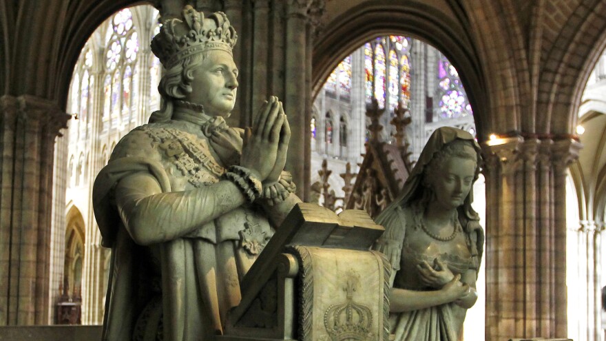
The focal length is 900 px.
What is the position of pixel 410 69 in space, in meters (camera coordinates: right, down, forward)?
(3.87, -3.64, 32.31)

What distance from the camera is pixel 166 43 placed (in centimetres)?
215

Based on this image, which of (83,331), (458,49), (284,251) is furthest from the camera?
(458,49)

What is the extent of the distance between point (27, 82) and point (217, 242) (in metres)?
13.0

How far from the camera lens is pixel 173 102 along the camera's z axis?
7.17 feet

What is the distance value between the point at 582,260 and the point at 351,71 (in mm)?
11234

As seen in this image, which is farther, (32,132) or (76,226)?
(76,226)

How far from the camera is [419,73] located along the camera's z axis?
3203 cm

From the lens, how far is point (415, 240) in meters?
2.73

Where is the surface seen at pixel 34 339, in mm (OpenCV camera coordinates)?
(-1998, 1254, 6680)

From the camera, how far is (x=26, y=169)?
13.8 metres

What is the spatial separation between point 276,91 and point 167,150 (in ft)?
24.6

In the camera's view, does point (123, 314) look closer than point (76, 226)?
Yes

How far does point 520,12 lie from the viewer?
51.1 ft

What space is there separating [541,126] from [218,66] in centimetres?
1419

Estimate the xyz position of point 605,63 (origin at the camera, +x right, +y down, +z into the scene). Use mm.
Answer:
(7428, -2637, 22062)

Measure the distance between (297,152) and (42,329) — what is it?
3.64m

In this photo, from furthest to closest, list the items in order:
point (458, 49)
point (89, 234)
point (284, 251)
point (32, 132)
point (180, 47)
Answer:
1. point (89, 234)
2. point (458, 49)
3. point (32, 132)
4. point (180, 47)
5. point (284, 251)

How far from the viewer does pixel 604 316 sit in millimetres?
24641

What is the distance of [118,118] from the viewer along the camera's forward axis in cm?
2814

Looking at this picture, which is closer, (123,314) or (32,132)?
(123,314)

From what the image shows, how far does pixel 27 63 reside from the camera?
14.2m

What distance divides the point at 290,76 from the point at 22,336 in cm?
400
